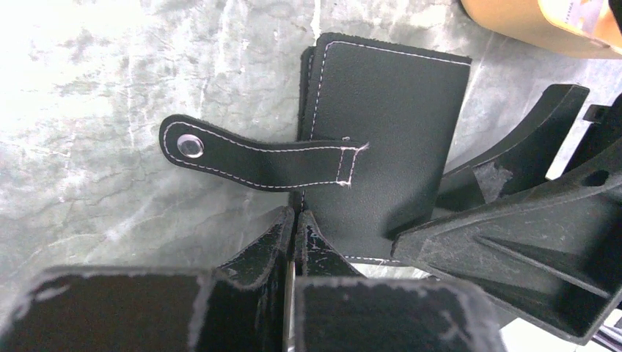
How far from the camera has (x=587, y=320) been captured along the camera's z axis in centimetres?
12.5

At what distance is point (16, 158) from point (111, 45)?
0.149 ft

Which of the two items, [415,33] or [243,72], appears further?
[415,33]

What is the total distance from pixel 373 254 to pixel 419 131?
0.066 metres

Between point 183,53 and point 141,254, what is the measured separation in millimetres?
80

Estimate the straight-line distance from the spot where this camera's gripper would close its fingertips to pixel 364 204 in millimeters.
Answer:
33

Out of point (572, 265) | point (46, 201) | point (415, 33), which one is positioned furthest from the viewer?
point (415, 33)

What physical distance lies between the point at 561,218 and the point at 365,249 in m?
0.083

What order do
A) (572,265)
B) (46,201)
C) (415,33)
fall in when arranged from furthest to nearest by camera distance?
(415,33), (572,265), (46,201)

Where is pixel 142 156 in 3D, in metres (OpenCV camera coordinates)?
(-0.061, -0.008, 0.115)

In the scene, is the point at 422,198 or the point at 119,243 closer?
the point at 119,243

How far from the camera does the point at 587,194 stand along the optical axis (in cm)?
11.4

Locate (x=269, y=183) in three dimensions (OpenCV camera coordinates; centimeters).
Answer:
(-1.7, 0.2, 13.1)

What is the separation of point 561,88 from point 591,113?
0.020 metres

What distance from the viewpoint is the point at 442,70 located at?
0.133m

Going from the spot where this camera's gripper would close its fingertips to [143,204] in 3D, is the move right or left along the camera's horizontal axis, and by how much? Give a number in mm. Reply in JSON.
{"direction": "left", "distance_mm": 58}

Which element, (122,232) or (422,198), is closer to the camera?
(122,232)

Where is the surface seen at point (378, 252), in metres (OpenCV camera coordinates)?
(0.035, 0.038, 0.163)

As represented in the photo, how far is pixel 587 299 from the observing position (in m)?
0.127

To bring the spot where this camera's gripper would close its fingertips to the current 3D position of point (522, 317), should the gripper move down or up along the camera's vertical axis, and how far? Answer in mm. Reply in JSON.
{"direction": "down", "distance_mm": 42}

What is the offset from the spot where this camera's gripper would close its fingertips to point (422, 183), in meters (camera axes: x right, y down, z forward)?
(0.060, -0.015, 0.002)

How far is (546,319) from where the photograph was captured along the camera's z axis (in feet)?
0.429

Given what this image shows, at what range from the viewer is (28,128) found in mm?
96

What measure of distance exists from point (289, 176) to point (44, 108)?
0.084 metres

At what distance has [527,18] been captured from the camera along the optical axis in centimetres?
14.6

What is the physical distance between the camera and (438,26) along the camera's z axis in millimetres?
168

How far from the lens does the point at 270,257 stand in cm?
8.8
